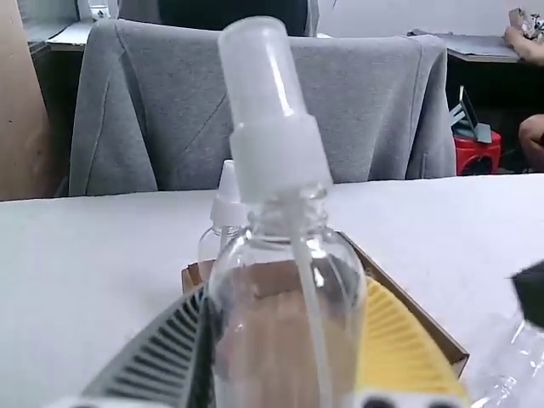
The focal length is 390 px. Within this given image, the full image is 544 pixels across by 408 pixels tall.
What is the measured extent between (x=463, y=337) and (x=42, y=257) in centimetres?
35.5

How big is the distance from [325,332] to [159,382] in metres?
0.037

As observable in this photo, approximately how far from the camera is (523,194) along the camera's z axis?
489 mm

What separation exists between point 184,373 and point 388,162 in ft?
1.734

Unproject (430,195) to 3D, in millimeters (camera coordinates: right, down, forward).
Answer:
(199, -7, 463)

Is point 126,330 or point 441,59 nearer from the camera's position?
point 126,330

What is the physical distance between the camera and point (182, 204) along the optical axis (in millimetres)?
416

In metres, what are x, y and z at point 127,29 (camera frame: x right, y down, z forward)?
(-0.156, -0.195, 0.440)

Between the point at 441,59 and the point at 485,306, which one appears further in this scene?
the point at 441,59

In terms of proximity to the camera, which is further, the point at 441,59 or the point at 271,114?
the point at 441,59

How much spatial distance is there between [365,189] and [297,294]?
396mm

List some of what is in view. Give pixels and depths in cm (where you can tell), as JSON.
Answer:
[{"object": "grey chair", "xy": [187, 93], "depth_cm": 47.9}, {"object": "clear bottle", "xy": [285, 281]}]

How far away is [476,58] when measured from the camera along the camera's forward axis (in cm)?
135.8

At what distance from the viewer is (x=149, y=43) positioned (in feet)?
1.472

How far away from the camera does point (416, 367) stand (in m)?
0.080

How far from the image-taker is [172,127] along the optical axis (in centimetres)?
50.1

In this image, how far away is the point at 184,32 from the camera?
0.450 metres

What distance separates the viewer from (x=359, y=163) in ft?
1.776
